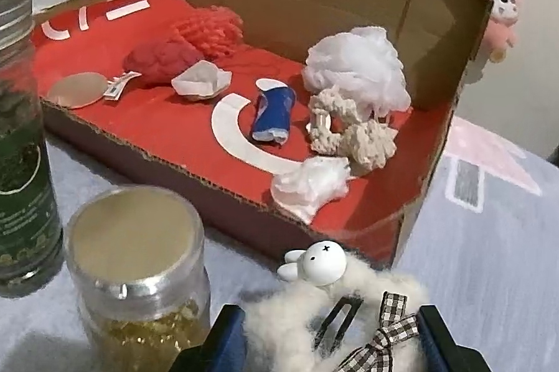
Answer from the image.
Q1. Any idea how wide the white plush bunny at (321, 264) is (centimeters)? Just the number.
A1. 1.2

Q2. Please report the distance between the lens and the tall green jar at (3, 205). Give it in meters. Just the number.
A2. 0.112

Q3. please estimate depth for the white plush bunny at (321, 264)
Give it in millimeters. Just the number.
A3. 115

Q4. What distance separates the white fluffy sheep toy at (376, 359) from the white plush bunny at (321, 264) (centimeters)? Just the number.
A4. 3.3

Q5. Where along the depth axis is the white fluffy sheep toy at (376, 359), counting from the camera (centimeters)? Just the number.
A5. 10.1

